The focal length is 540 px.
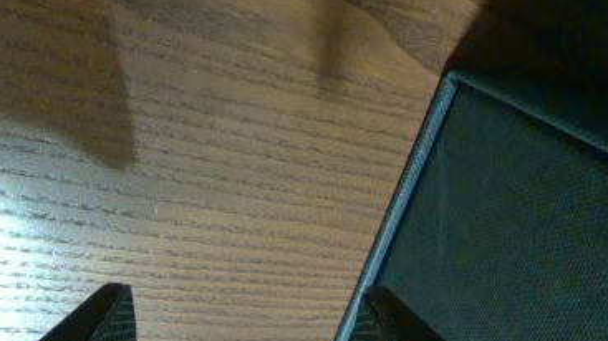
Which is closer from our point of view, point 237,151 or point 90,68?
point 90,68

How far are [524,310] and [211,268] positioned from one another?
7.0 centimetres

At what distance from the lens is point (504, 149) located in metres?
0.125

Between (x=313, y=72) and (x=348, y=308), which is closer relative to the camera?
(x=313, y=72)

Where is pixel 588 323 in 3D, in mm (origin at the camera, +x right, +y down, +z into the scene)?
(52, 28, 109)

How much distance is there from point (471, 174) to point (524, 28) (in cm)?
4.1

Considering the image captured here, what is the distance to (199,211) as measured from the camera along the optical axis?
0.124m

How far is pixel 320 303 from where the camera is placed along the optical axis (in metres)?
0.160

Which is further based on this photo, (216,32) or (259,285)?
(259,285)

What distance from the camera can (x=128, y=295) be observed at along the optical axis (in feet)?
0.303

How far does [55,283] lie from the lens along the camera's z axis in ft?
0.382

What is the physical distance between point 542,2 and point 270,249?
9.3 cm

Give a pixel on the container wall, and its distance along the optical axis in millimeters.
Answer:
[585,254], 110 millimeters

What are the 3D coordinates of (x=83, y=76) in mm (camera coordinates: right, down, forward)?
(-42, -18, 96)

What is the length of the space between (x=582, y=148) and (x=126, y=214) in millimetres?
93

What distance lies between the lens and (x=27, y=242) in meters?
0.108

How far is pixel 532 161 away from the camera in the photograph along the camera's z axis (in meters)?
0.119

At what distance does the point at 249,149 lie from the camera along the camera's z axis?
122 mm
